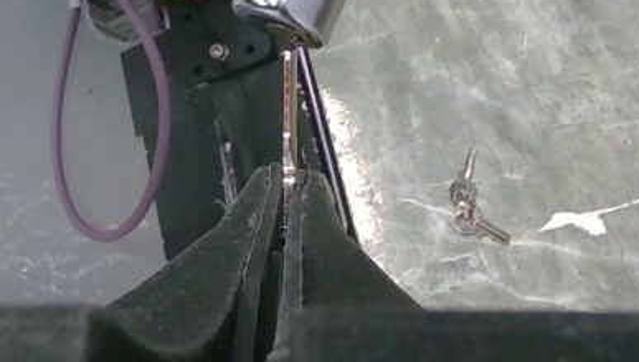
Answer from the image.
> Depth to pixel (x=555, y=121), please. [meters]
0.397 meters
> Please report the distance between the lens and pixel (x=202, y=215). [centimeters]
46.6 centimeters
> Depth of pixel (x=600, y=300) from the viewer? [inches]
15.0 inches
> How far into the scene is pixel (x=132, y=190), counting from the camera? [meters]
0.490 meters
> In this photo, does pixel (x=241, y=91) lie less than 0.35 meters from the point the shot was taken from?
no
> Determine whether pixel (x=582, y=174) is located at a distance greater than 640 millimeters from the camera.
no
